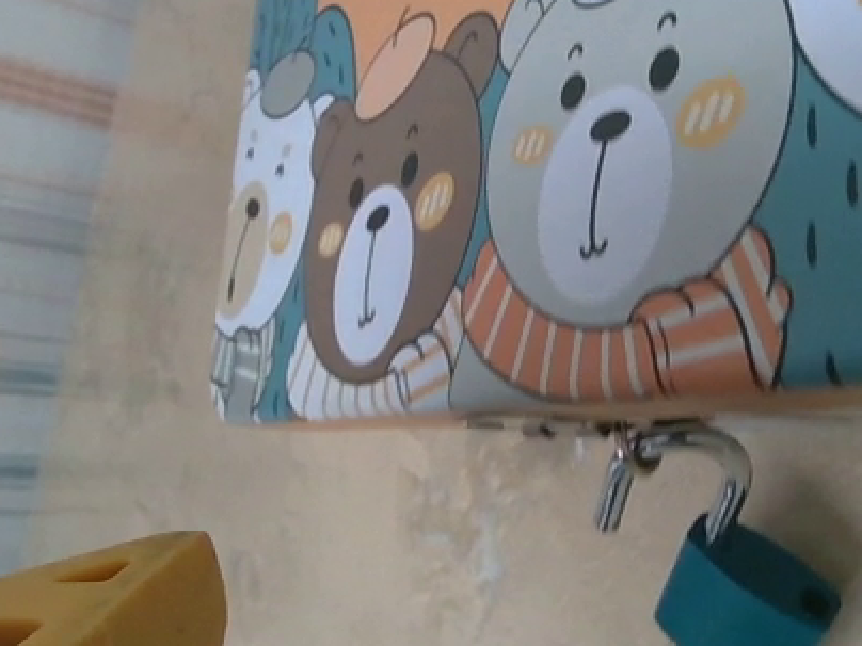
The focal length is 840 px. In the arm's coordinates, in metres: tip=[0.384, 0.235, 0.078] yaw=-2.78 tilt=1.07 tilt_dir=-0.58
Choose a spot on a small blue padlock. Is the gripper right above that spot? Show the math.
Small blue padlock: at (743, 615)
Where the gripper would land: (825, 566)
Error right in the picture ≈ -0.009 m
Error up in the picture ≈ -0.007 m
Picture right, in the arm's axes = (cos(yaw), sin(yaw)) = (cos(-2.78), sin(-2.78)) = (-0.935, -0.354)
Picture up, in the arm's axes = (-sin(yaw), cos(yaw)) = (0.354, -0.935)
Move = error right * picture right + error up * picture up = -0.009 * (-0.935, -0.354) + (-0.007) * (0.354, -0.935) = (0.006, 0.010) m
Goal = tip + move = (0.384, 0.235) + (0.006, 0.010) = (0.390, 0.245) m
Length of the move = sqrt(0.006^2 + 0.010^2) = 0.012 m
Lined up (within 0.02 m)? 0.012 < 0.02, so yes
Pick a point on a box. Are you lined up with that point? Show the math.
Box: at (681, 88)
Where the gripper would land: (825, 566)
Error right in the picture ≈ 0.028 m, ignoring height (the point only appears left of the landing spot because of the viewpoint)
Error up in the picture ≈ 0.045 m
Picture right, in the arm's axes = (cos(yaw), sin(yaw)) = (cos(-2.78), sin(-2.78)) = (-0.935, -0.354)
Picture up, in the arm's axes = (-sin(yaw), cos(yaw)) = (0.354, -0.935)
Move = error right * picture right + error up * picture up = 0.028 * (-0.935, -0.354) + 0.045 * (0.354, -0.935) = (-0.010, -0.052) m
Goal = tip + move = (0.384, 0.235) + (-0.010, -0.052) = (0.374, 0.183) m
Length of the move = sqrt((-0.010)^2 + (-0.052)^2) = 0.053 m
Lined up (within 0.02 m)? 0.053 >= 0.02, so no
